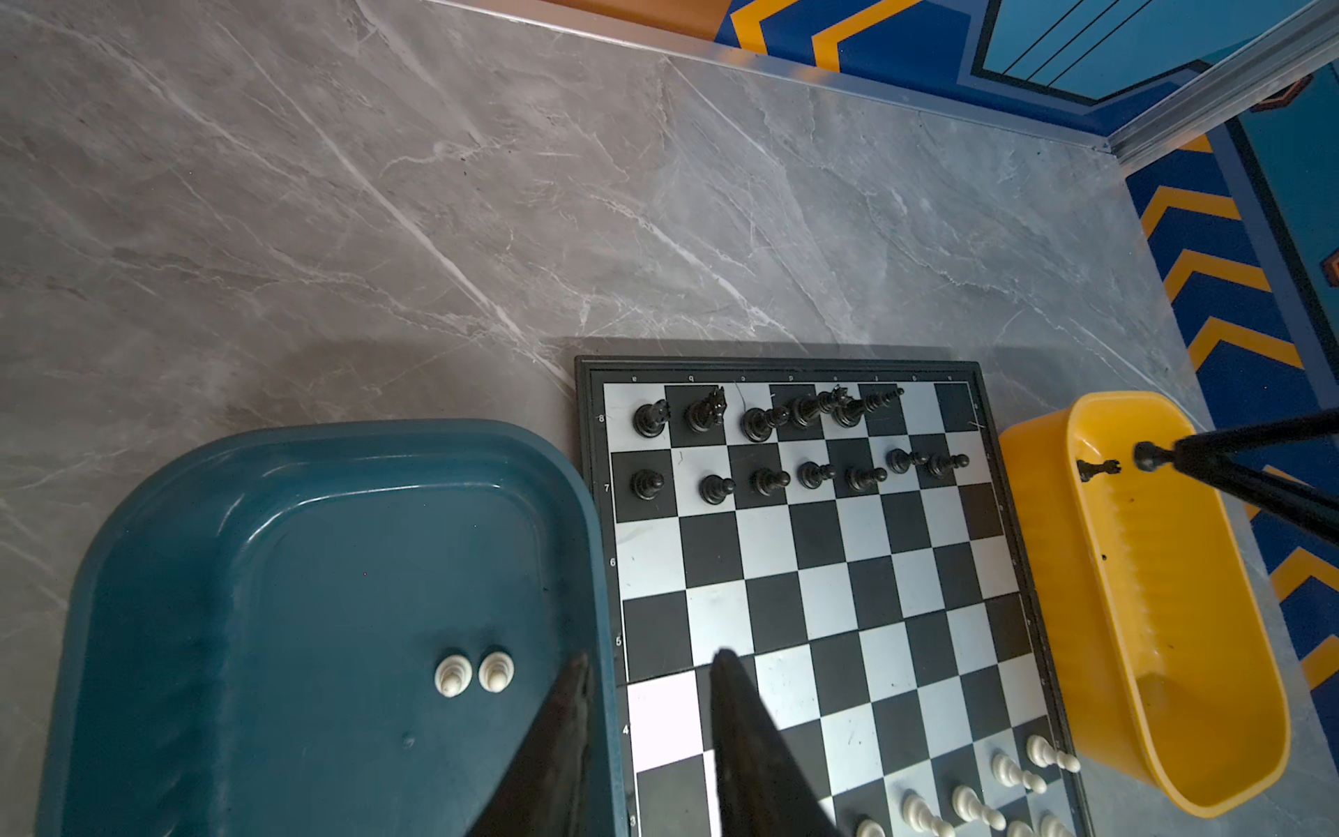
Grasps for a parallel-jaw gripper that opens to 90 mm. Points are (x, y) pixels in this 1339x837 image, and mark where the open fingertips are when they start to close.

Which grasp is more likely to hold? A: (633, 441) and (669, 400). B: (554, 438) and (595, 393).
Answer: A

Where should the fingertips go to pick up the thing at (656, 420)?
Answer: [[623, 448], [679, 394]]

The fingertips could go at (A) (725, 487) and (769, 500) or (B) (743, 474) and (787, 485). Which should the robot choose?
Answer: B

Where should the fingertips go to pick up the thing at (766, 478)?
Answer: [[734, 477], [795, 488]]

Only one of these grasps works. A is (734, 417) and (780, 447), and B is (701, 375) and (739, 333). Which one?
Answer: A

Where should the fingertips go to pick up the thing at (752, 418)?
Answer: [[752, 455], [764, 397]]

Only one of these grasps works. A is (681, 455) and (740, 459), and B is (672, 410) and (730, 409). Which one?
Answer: B

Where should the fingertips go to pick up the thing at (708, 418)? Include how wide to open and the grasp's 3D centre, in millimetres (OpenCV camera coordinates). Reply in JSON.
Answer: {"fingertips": [[672, 412], [730, 415]], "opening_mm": 37, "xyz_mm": [28, 2, 269]}

